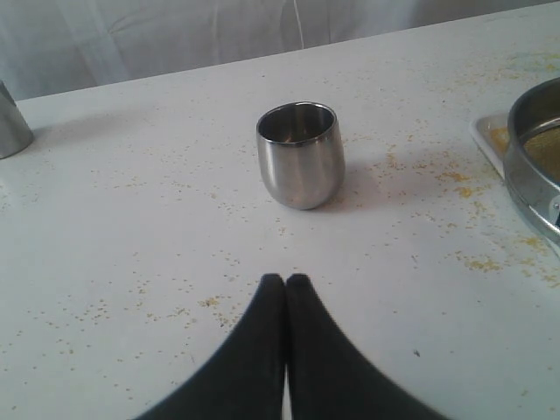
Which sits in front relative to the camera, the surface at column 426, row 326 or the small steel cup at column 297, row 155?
The surface at column 426, row 326.
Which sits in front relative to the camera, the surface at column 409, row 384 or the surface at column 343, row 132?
The surface at column 409, row 384.
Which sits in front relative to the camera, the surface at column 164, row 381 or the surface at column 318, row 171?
The surface at column 164, row 381.
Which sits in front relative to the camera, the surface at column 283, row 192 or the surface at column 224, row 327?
The surface at column 224, row 327.
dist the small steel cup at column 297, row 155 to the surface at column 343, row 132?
15.2 cm.
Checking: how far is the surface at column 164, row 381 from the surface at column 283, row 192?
16.5 cm.
